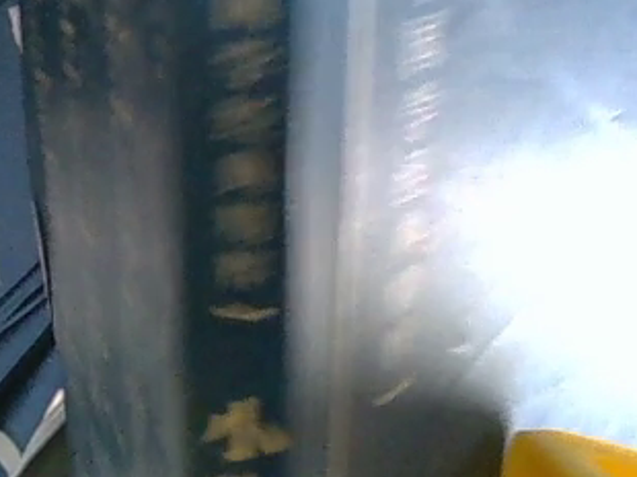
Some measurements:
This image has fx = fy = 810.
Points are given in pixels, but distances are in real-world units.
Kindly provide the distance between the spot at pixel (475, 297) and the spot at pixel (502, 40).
1.0 in.
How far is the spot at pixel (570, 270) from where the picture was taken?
3.7 in.
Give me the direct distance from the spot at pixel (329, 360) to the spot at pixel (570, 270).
1.4 in.
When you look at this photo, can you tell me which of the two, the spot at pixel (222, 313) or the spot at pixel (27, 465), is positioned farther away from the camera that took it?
The spot at pixel (27, 465).
